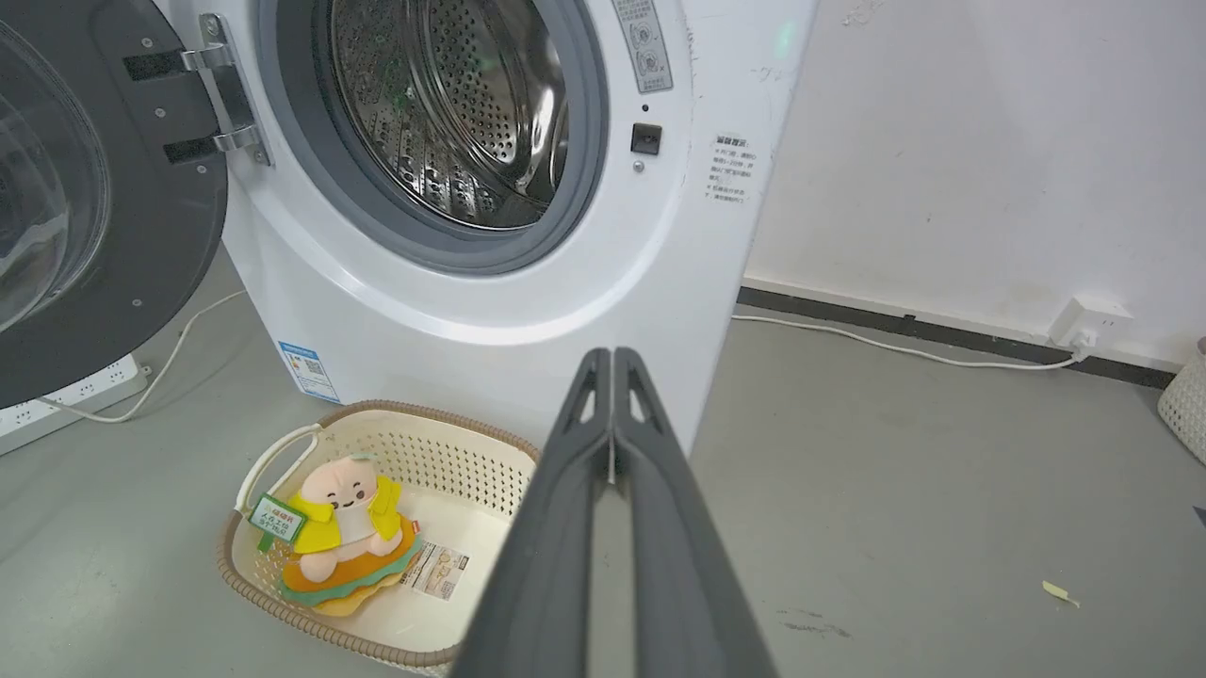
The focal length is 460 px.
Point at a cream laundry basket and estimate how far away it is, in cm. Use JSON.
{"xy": [458, 462], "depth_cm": 58.5}
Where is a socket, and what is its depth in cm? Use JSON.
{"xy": [1095, 316], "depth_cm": 77.6}
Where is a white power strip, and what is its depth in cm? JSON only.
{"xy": [81, 396], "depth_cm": 71.2}
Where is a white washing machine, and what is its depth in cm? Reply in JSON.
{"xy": [500, 153], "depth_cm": 79.0}
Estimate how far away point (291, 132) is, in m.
0.450
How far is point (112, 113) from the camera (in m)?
0.367
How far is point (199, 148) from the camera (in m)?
0.428
